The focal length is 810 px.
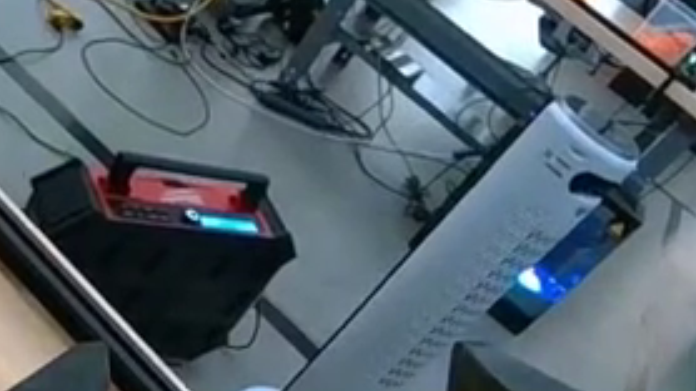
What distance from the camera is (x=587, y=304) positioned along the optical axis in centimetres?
340.9

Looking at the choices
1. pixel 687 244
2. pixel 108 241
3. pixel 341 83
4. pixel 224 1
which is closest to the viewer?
pixel 108 241

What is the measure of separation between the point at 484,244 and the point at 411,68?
7.300 ft

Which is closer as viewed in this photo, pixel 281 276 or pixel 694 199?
pixel 281 276

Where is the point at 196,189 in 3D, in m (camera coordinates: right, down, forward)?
(-0.296, -0.012, 1.548)

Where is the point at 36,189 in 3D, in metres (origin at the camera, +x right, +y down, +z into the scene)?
(-0.557, -0.013, 1.383)

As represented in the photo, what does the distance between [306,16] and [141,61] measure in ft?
3.38

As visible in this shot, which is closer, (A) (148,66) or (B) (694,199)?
(A) (148,66)

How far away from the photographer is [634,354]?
332.2cm

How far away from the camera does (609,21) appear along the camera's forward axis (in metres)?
2.86

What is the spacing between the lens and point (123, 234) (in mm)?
1370

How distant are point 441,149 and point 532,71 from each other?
0.47m

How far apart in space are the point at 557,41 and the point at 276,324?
1.89 meters

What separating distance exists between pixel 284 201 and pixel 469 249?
128.2 centimetres

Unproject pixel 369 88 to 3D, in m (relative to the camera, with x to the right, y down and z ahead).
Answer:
(0.074, -0.466, 3.702)

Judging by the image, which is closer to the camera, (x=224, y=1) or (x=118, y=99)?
(x=118, y=99)

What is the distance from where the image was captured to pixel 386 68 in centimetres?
330.8

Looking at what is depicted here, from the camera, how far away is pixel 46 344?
0.48 m

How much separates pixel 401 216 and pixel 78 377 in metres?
2.97

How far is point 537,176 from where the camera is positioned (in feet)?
4.36

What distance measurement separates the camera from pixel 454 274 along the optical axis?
144.8cm

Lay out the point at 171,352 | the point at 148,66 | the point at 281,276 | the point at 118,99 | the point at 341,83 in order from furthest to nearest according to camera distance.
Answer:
the point at 341,83 → the point at 148,66 → the point at 118,99 → the point at 281,276 → the point at 171,352

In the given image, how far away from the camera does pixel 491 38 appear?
341.2cm
